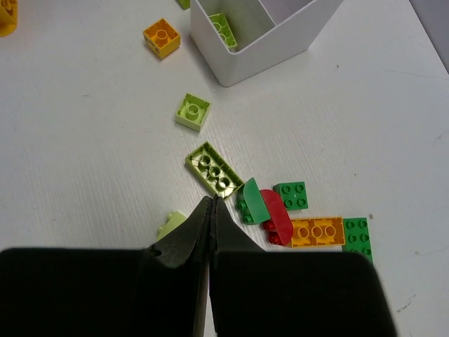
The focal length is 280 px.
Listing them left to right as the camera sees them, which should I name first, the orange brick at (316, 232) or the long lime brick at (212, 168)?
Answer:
the long lime brick
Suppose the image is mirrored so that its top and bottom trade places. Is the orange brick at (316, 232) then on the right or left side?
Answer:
right
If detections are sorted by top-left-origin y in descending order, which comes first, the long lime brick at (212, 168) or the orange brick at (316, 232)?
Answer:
the orange brick
